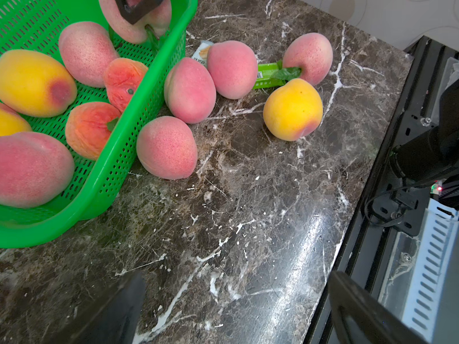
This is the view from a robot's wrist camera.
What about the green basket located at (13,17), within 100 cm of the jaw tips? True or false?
True

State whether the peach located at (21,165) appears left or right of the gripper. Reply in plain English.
Measured against the claw, the peach located at (21,165) lies left.

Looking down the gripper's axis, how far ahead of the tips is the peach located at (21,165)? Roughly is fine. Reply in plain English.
Counting only the direction the gripper points, the peach located at (21,165) is ahead of the jaw tips by 12 cm.

